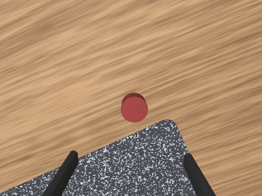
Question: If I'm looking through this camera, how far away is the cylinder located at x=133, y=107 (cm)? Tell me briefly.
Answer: 18.5cm, roughly.

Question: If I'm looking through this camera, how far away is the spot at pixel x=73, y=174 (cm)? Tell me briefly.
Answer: 22.8cm, roughly.

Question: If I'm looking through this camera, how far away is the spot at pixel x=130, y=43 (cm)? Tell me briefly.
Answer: 19.1cm, roughly.

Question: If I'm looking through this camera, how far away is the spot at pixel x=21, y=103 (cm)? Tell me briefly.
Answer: 20.5cm, roughly.

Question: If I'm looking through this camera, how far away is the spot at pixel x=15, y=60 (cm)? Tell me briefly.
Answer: 19.3cm, roughly.

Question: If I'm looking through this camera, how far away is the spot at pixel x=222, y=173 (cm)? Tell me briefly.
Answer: 23.3cm, roughly.

